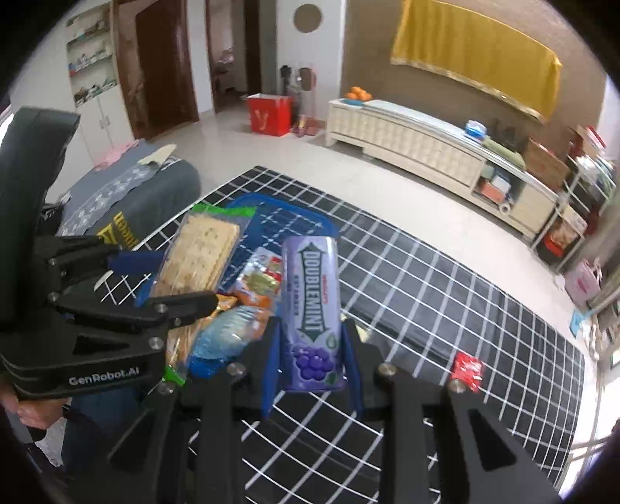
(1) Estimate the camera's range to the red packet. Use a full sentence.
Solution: The red packet appears at a camera distance of 0.302 meters.
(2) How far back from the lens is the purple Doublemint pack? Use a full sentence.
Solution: From the lens, the purple Doublemint pack is about 0.098 meters away.
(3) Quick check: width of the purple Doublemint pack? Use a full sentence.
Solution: The width across the purple Doublemint pack works out to 0.027 meters.
